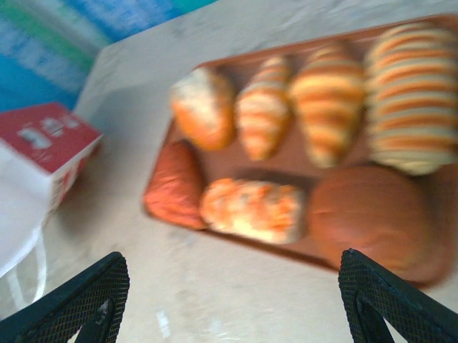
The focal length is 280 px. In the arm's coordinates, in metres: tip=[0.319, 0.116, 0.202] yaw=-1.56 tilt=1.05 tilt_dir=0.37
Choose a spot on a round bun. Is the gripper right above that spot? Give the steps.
Round bun: at (368, 209)
Spot straight below the gripper: (352, 291)
Gap right in the picture ≈ 0.032 m
Gap up in the picture ≈ 0.055 m
Picture right, in the arm's axes = (cos(yaw), sin(yaw)) = (cos(-1.56), sin(-1.56)) = (0.011, -1.000)
Picture up, in the arm's axes = (-sin(yaw), cos(yaw)) = (1.000, 0.011)
Move = gap right × picture right + gap up × picture up = 0.032 × (0.011, -1.000) + 0.055 × (1.000, 0.011) = (0.055, -0.031) m
New position = tip + move = (0.319, 0.116) + (0.055, -0.031) = (0.374, 0.085) m
Length of the move = √(0.055² + (-0.031)²) = 0.063 m
Lined up (within 0.02 m)? 0.063 ≥ 0.02, so no
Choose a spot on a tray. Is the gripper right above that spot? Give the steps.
Tray: at (290, 167)
Spot straight below the gripper: (352, 291)
Gap right in the picture ≈ -0.043 m
Gap up in the picture ≈ 0.130 m
Picture right, in the arm's axes = (cos(yaw), sin(yaw)) = (cos(-1.56), sin(-1.56)) = (0.011, -1.000)
Picture up, in the arm's axes = (-sin(yaw), cos(yaw)) = (1.000, 0.011)
Move = gap right × picture right + gap up × picture up = -0.043 × (0.011, -1.000) + 0.130 × (1.000, 0.011) = (0.130, 0.044) m
New position = tip + move = (0.319, 0.116) + (0.130, 0.044) = (0.449, 0.160) m
Length of the move = √(0.130² + 0.044²) = 0.137 m
Lined up (within 0.02 m)? 0.137 ≥ 0.02, so no
